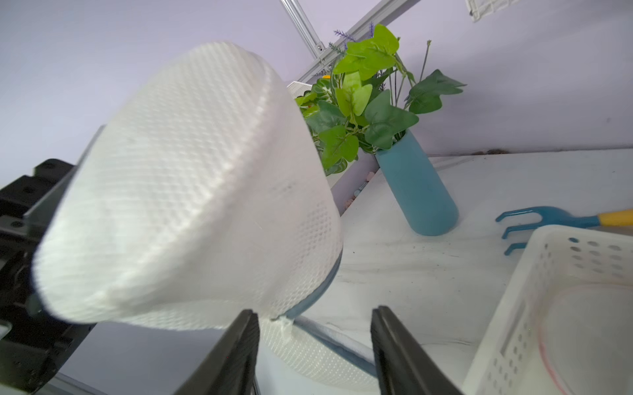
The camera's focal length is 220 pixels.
[request] side-to-side offset of the white perforated basket at pixel [570, 257] from fingertips
Roughly is fine.
[reply] right: 0.32 m
[request] If the gripper moves 0.3 m in the direction it points, is it still short of the white perforated basket at pixel [570, 257], or not? Write 1 for yes and 0 for no.
[reply] 0
